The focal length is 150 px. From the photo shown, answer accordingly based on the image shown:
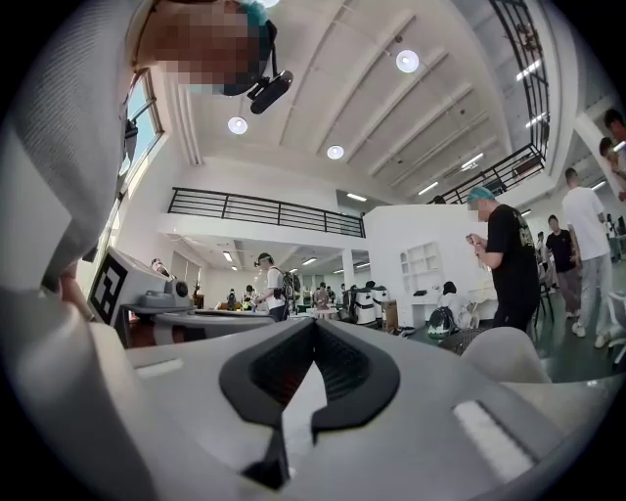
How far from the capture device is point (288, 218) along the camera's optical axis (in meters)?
4.179

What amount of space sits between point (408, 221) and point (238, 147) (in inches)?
224.08

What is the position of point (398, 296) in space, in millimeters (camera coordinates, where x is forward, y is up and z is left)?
(3340, -1308, -2067)

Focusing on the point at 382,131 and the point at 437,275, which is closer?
the point at 437,275

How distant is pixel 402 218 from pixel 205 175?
565.6cm

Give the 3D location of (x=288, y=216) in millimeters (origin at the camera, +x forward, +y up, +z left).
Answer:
(4194, 829, 830)

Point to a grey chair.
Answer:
(504, 357)

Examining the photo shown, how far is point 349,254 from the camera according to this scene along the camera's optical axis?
447.7 cm

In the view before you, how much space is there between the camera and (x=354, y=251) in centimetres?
482.7

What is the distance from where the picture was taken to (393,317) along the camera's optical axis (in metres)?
3.045

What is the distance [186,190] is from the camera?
307.8cm

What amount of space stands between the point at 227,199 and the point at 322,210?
9.215ft

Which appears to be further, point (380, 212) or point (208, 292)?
point (208, 292)

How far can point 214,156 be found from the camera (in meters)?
3.699

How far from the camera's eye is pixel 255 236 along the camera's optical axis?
3.516 meters

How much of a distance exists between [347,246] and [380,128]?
170.16 inches

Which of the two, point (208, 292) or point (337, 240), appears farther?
point (208, 292)

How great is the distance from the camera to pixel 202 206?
326.2 centimetres
